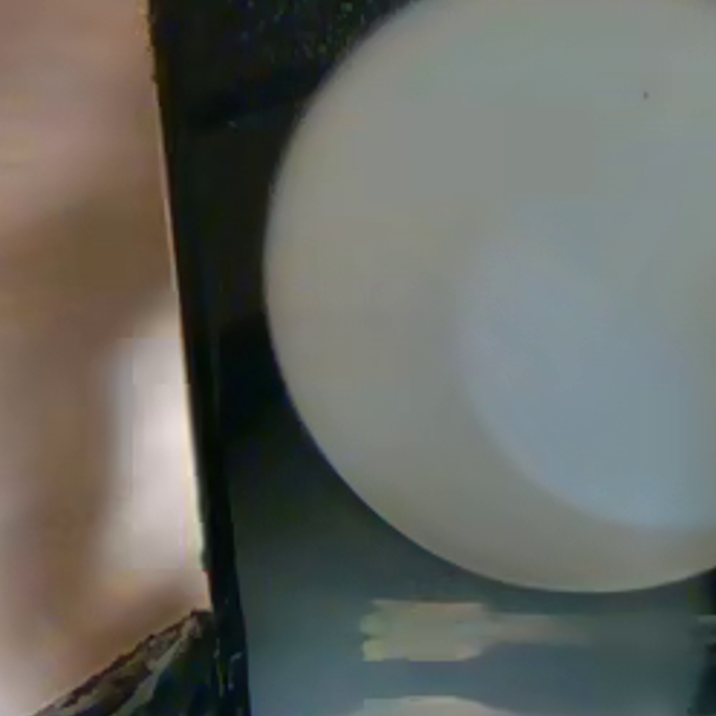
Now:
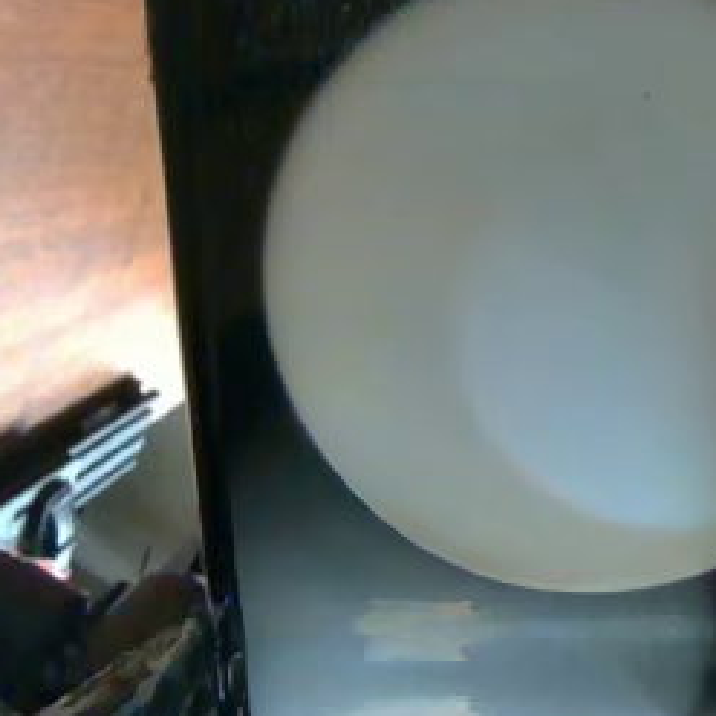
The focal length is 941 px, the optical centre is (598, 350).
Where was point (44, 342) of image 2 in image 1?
hidden
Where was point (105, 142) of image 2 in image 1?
hidden
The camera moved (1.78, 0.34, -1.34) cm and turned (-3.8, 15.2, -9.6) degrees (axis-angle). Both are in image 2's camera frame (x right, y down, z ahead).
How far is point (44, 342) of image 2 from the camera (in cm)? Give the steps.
In image 1: hidden, so can't triangulate
Depth by eye: about 47.0 cm
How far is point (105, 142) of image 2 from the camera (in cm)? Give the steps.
In image 1: hidden, so can't triangulate
Depth by eye: about 43.3 cm
